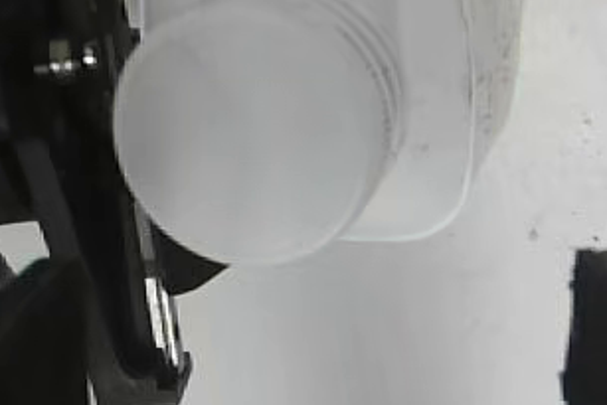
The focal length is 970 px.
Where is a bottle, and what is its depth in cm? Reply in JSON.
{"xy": [443, 62], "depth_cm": 16.1}
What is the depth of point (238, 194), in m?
0.148
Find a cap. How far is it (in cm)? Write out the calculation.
Position in the image: (252, 121)
Edges: (136, 193), (382, 59)
Size in pixels = √((382 - 136)² + (193 - 59)²) = 280 px
True size ≈ 4.4 cm
Distance from the camera = focal length × true size / size in pixels = 970 × 4.4 / 280 = 15.2 cm
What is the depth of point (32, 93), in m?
0.190
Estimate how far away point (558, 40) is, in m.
0.251
